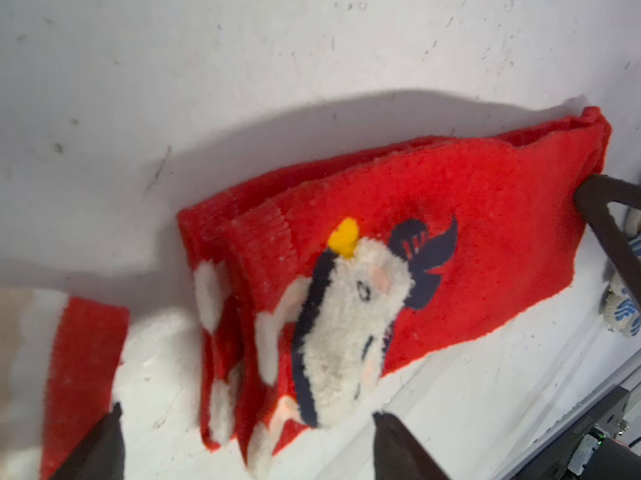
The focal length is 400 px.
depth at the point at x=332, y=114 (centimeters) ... 12.1
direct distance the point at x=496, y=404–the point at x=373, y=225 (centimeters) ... 20.2
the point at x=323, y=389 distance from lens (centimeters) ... 11.3
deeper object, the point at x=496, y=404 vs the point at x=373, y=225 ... point at x=496, y=404
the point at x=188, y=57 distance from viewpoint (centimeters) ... 8.8
